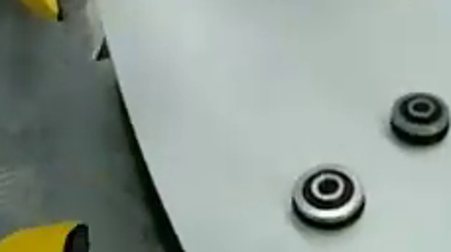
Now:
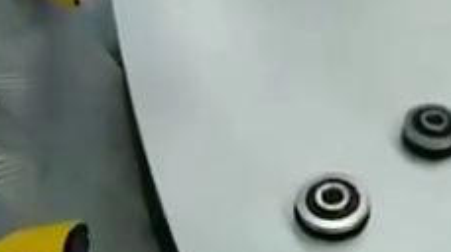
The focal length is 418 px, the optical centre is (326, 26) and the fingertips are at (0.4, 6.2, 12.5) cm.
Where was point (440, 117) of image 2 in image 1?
[426, 104]
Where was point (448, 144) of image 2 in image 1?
[435, 130]
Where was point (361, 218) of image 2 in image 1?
[357, 207]
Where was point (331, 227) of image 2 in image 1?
[328, 217]
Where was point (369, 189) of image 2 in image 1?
[362, 179]
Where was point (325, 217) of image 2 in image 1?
[322, 207]
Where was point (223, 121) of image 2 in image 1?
[217, 120]
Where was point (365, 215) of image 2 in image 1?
[360, 204]
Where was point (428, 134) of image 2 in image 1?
[416, 122]
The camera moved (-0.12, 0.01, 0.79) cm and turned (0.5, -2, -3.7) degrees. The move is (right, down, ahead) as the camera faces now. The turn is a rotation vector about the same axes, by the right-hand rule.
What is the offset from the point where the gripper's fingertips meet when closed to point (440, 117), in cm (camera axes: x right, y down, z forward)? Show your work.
In image 1: (426, 104)
Lens distortion: small
With the camera's turn undone = (426, 104) rotated by (-0.5, 2, 3.7) degrees = (436, 115)
Shift in x = 436 - 440 = -4 px, too small to triangulate
Depth: about 27.9 cm
Right of the camera: about 7.9 cm
Down from the camera: about 6.3 cm
From the fingertips = (right, down, depth) - fingertips = (7.9, 6.3, 27.9) - (0.4, 6.2, 12.5) = (7.5, 0.1, 15.4) cm
Between the fingers? no
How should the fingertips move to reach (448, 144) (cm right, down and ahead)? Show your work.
In image 1: (435, 130)
Lens distortion: too large to triangulate
Depth: about 26.1 cm
Right of the camera: about 8.0 cm
Down from the camera: about 7.9 cm
From the fingertips = (right, down, depth) - fingertips = (8.0, 7.9, 26.1) - (0.4, 6.2, 12.5) = (7.6, 1.7, 13.6) cm
Between the fingers? no
